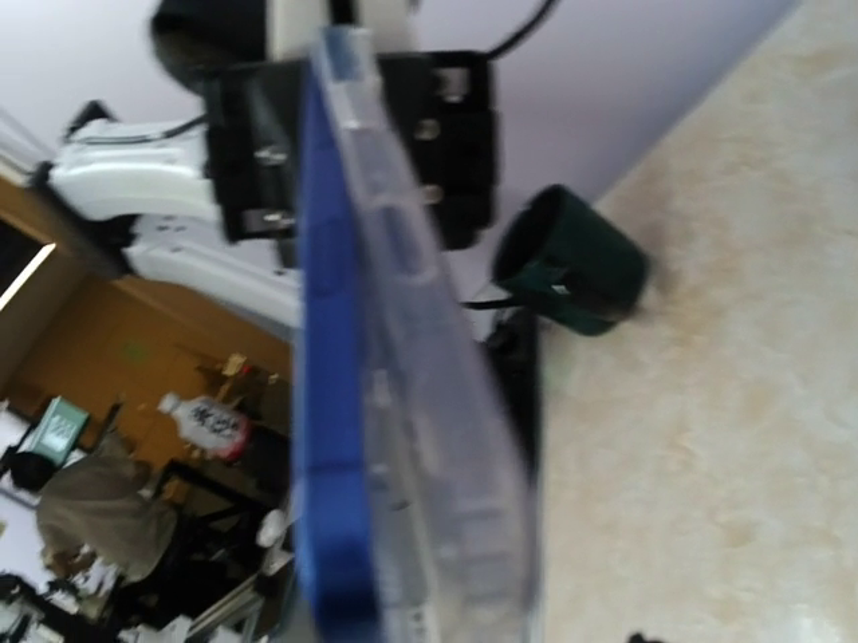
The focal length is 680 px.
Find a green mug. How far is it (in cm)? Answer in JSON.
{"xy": [565, 264], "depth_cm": 45.2}
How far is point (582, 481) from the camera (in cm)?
42.9
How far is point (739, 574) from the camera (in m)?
0.287
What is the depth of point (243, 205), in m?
0.235
